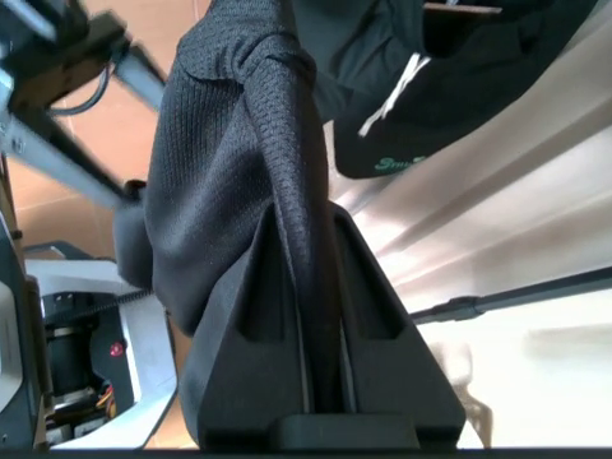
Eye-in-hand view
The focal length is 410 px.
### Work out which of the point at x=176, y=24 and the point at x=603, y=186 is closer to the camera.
the point at x=603, y=186

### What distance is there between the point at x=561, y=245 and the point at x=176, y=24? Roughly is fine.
about 53 inches

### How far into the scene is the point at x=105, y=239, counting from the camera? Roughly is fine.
about 45 inches

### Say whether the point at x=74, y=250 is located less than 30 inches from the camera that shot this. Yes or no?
no

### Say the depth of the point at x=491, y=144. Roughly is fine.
about 30 inches

